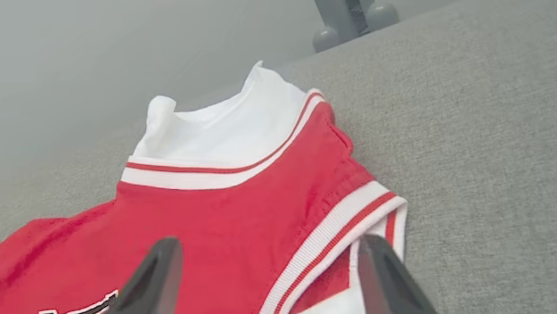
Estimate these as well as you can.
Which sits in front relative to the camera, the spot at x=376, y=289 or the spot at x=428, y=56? The spot at x=376, y=289.
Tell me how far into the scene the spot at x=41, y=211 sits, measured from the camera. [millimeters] 351 millimetres.
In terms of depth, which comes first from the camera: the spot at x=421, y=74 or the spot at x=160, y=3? The spot at x=421, y=74.
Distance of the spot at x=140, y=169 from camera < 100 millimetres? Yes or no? No.
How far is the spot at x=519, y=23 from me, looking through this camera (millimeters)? 260 millimetres.
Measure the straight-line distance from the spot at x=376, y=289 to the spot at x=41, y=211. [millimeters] 340 millimetres.
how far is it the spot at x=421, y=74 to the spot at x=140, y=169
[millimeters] 176 millimetres.
